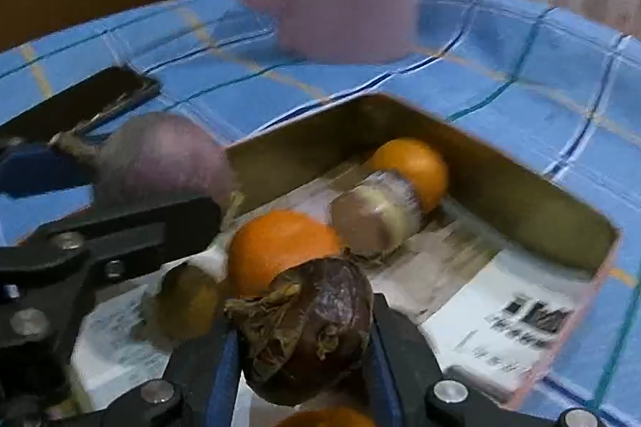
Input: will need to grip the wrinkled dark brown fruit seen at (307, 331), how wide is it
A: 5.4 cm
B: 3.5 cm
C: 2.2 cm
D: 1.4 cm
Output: B: 3.5 cm
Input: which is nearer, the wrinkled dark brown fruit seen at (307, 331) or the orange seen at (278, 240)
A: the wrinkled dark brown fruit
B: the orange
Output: A: the wrinkled dark brown fruit
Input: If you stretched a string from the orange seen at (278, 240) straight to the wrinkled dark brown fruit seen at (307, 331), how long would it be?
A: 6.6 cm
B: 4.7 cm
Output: A: 6.6 cm
